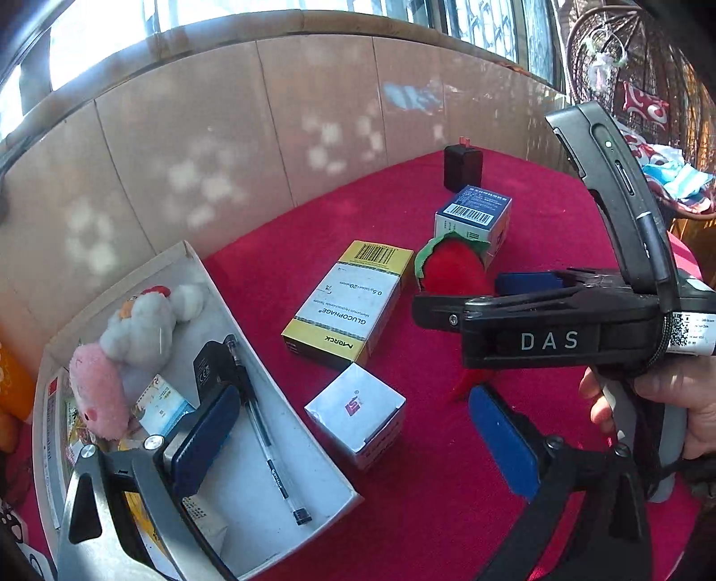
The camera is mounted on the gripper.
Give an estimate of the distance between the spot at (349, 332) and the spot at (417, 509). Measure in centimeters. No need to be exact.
12 centimeters.
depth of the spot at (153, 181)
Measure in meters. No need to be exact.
0.22 meters.
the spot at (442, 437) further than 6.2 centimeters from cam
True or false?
True.
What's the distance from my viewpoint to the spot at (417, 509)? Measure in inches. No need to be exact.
4 inches.
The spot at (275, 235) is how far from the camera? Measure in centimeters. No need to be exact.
32 centimeters.
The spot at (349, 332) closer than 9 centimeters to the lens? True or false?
False.
